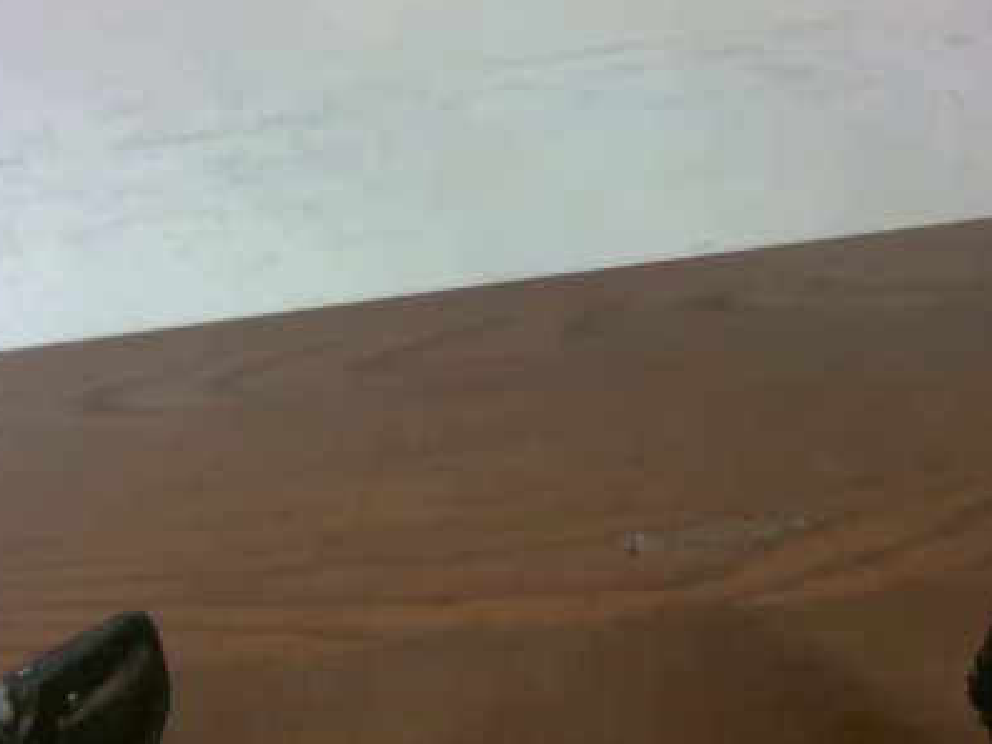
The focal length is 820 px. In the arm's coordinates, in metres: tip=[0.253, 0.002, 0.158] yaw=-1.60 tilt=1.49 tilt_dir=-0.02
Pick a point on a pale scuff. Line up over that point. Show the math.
Pale scuff: at (710, 534)
Going straight down, the gripper lands: below the image
Gap right in the image ≈ 0.041 m
Gap up in the image ≈ 0.215 m
Image right, in the arm's axes = (cos(yaw), sin(yaw)) = (cos(-1.60), sin(-1.60)) = (-0.029, -1.000)
Image up, in the arm's axes = (-sin(yaw), cos(yaw)) = (1.000, -0.029)
Move = gap right · image right + gap up · image up = 0.041 · (-0.029, -1.000) + 0.215 · (1.000, -0.029) = (0.214, -0.047) m
Goal = tip + move = (0.253, 0.002) + (0.214, -0.047) = (0.467, -0.045) m
Length of the move = √(0.214² + (-0.047)²) = 0.219 m
Lined up already (within 0.02 m)? 0.219 ≥ 0.02, so no
